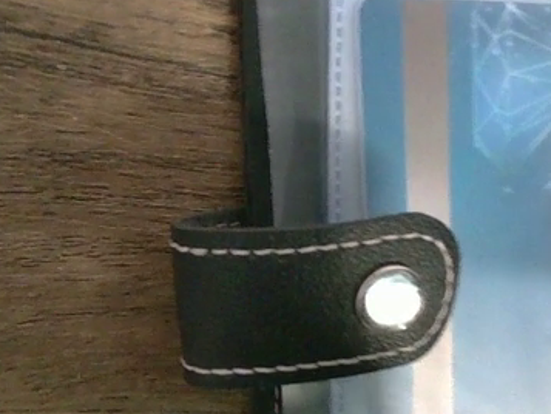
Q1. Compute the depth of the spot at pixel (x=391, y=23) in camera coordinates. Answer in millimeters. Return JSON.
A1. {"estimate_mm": 90}

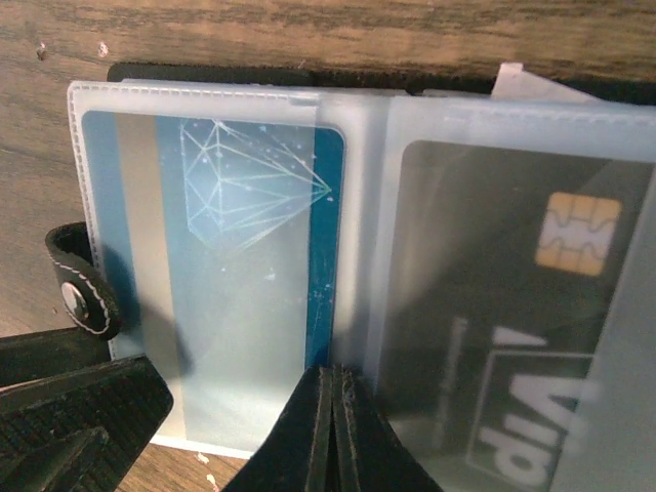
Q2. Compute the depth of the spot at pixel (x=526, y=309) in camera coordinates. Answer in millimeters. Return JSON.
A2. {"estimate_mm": 69}

